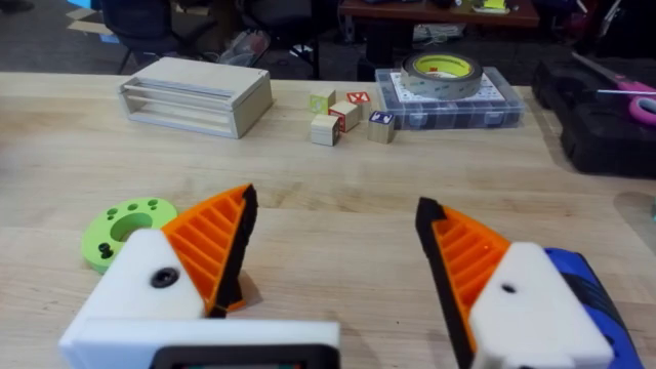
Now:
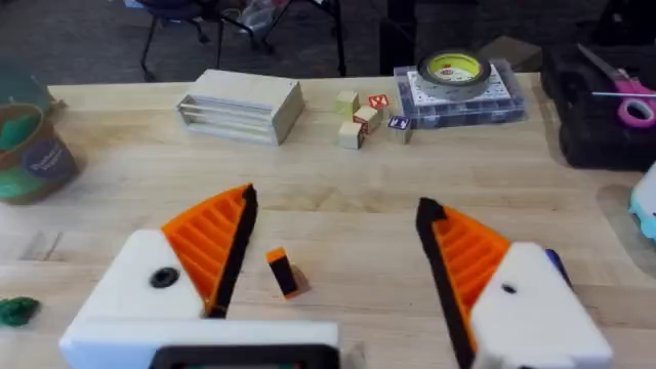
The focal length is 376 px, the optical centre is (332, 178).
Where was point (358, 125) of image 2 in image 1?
[334, 118]
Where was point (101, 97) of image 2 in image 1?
[35, 85]
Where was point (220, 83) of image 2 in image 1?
[176, 69]
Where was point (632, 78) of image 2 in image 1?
[636, 82]
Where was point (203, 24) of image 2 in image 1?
hidden
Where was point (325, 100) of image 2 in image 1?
[296, 100]
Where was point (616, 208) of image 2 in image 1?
[639, 216]
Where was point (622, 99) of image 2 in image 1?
[632, 98]
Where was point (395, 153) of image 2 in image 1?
[376, 151]
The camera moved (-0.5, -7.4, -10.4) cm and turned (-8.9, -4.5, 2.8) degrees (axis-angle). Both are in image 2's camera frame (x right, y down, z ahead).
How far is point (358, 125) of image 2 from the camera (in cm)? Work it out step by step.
Match in image 1: (334, 118)
Lens distortion: small
Without the rotation = (334, 118) rotated by (8.9, 4.5, -2.8) degrees = (360, 55)
Parallax in y = 55 − 125 = -70 px
Pixels from centre = 55 − 178 = -123 px
Depth = (focal length × move down − pixels from centre × move ahead) ÷ parallax = (376 × (-7.4) − (-123) × (-10.4)) ÷ (-70) = (-2782.4 − 1279.2) ÷ (-70) = -4061.6 ÷ (-70) = 58.0 cm
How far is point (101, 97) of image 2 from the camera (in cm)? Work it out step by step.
Match in image 1: (35, 85)
Lens distortion: small
Without the rotation = (35, 85) rotated by (8.9, 4.5, -2.8) degrees = (62, 42)
Parallax in y = 42 − 97 = -55 px
Pixels from centre = 42 − 178 = -136 px
Depth = (focal length × move down − pixels from centre × move ahead) ÷ parallax = (376 × (-7.4) − (-136) × (-10.4)) ÷ (-55) = (-2782.4 − 1414.4) ÷ (-55) = -4196.8 ÷ (-55) = 76.3 cm
